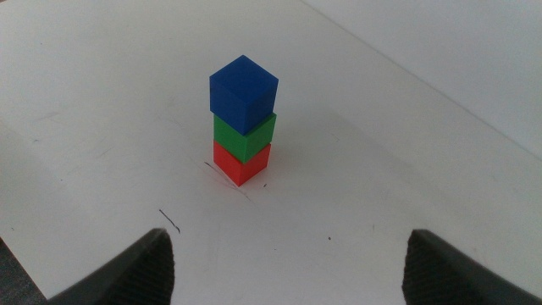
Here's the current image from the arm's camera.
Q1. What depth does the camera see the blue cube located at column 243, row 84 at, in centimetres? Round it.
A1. 37 cm

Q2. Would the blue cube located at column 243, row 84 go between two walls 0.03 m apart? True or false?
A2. false

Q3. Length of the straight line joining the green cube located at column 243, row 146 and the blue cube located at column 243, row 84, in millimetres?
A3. 75 mm

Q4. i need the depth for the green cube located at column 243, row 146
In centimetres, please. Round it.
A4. 42 cm

